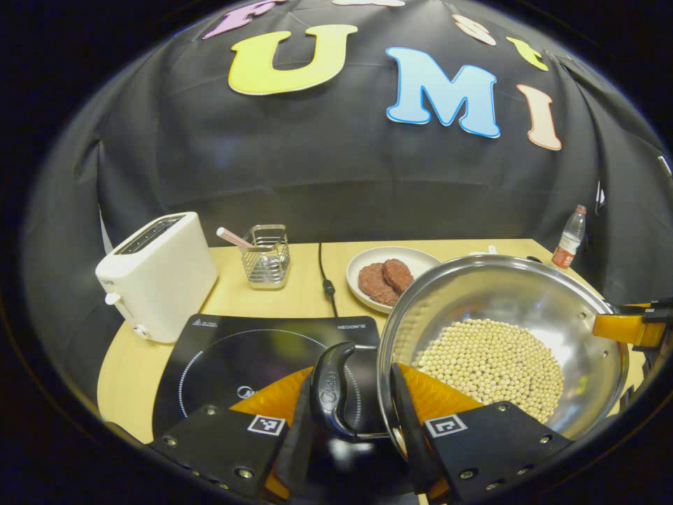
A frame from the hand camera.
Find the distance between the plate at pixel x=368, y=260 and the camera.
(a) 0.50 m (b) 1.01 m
(a) 0.50 m
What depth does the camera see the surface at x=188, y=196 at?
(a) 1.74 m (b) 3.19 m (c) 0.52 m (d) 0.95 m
(c) 0.52 m
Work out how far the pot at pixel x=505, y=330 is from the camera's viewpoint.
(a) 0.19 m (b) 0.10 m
(a) 0.19 m
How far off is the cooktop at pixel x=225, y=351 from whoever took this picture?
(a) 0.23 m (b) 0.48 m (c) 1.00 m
(a) 0.23 m
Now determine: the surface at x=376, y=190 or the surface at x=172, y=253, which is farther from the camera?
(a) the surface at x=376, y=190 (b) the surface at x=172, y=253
(a) the surface at x=376, y=190
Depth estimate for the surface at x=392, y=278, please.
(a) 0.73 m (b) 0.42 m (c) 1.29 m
(b) 0.42 m
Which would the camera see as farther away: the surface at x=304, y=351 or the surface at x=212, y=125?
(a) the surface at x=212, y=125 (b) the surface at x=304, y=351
(a) the surface at x=212, y=125
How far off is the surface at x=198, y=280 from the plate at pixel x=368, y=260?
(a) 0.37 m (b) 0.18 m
(a) 0.37 m
